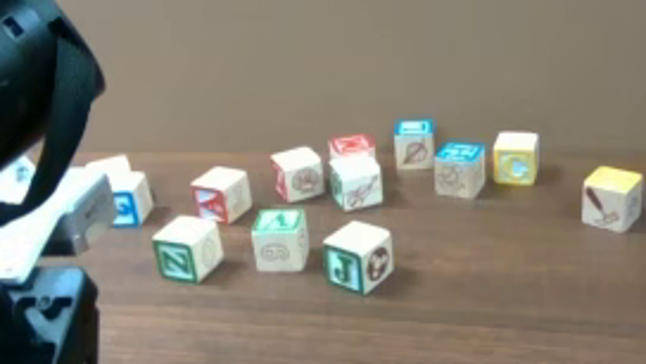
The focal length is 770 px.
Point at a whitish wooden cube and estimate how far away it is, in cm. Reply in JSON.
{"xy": [357, 248], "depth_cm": 45.7}
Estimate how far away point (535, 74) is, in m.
0.602
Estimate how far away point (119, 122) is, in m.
0.696
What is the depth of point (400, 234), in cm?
52.4
